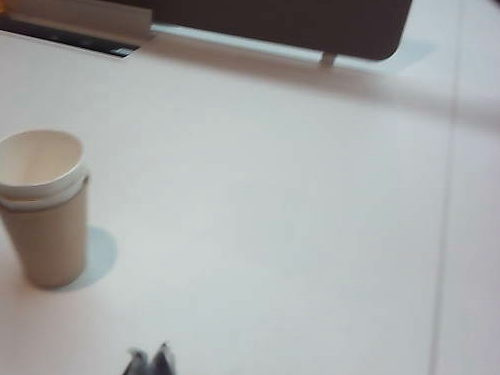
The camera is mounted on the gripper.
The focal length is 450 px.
- the tan cup length (mm): 131
